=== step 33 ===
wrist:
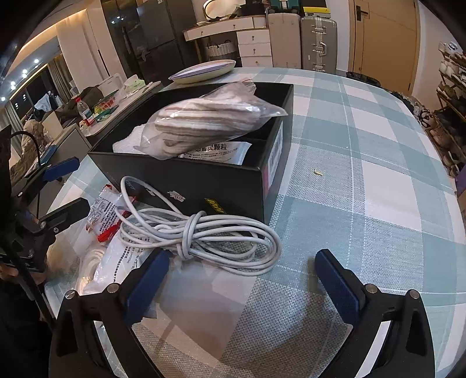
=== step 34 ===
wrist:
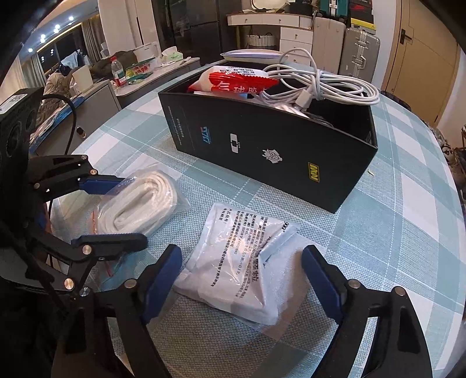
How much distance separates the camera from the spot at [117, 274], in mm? 115
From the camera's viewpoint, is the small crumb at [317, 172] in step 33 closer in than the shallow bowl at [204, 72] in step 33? Yes.
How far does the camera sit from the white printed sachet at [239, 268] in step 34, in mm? 111
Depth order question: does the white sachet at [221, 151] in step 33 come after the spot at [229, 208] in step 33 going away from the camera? Yes.
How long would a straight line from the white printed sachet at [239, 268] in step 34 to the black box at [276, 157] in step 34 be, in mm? 82
